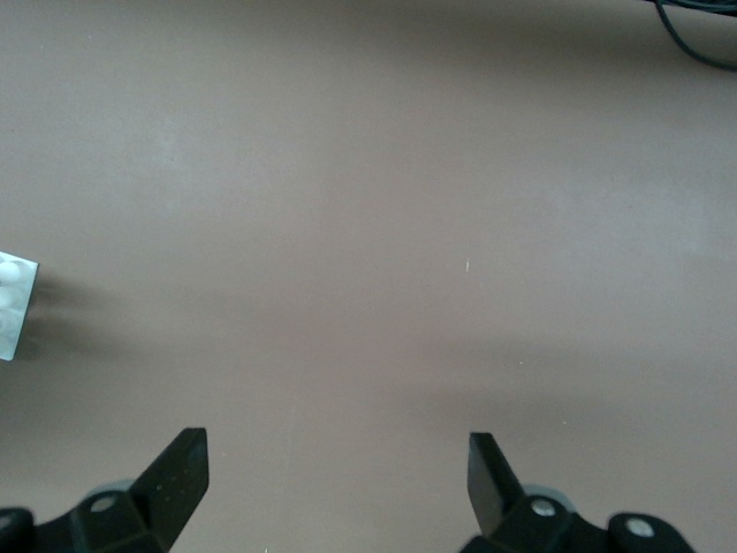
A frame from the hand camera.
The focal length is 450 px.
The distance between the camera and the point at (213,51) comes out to 53 cm.
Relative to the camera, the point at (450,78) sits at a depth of 54 cm.
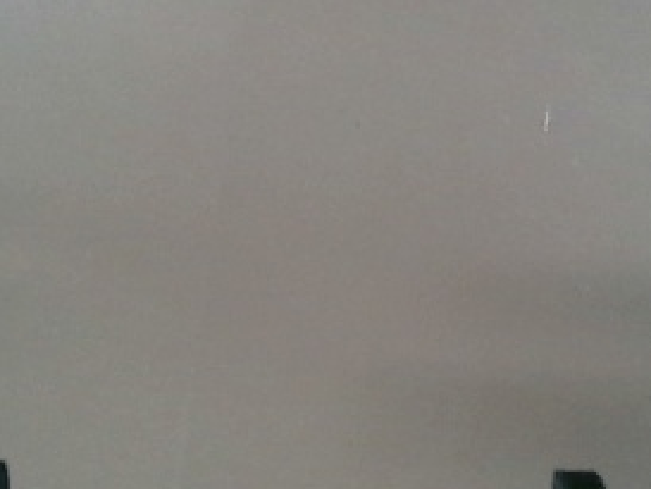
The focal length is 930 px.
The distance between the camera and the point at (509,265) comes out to 57 cm.
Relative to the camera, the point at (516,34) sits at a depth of 54 cm.
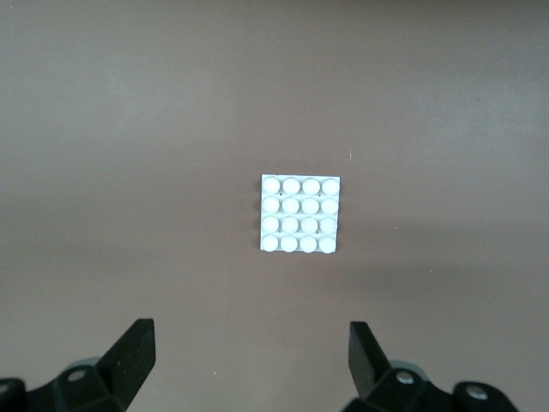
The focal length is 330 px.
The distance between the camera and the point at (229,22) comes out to 51 cm.
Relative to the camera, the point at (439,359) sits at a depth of 60 cm.
